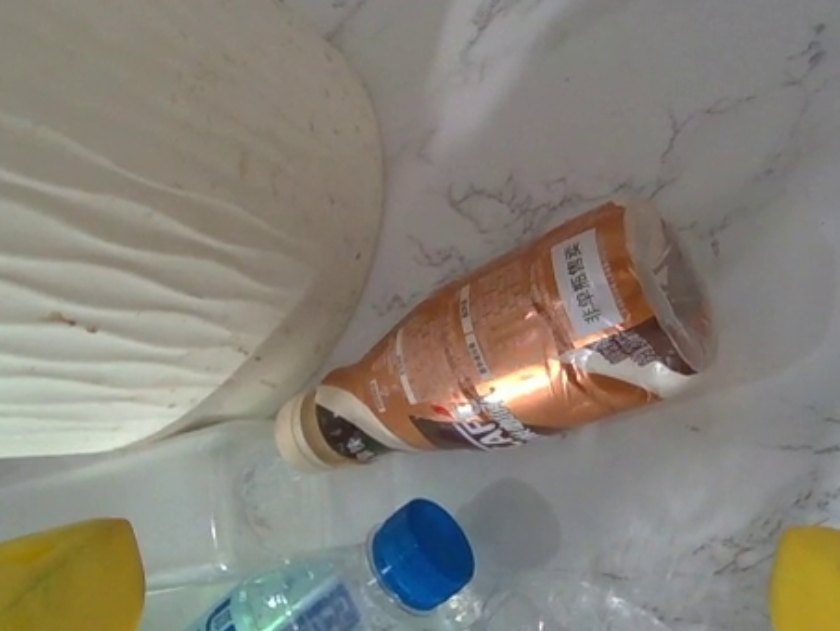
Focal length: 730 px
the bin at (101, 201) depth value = 7.9 in
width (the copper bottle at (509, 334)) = 2.2 in
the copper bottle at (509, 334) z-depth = 8.1 in
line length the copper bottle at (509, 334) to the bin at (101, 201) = 4.7 in
